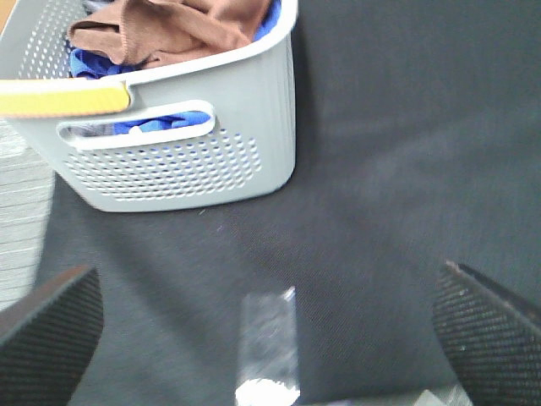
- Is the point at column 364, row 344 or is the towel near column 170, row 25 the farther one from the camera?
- the towel near column 170, row 25
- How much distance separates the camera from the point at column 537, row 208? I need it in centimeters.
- 38.5 centimeters
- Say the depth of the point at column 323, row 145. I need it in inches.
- 18.2 inches
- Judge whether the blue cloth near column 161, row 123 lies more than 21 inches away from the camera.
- no
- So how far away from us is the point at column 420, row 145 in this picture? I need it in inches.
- 17.5 inches
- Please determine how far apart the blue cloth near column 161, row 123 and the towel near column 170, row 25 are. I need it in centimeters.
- 10.6 centimeters
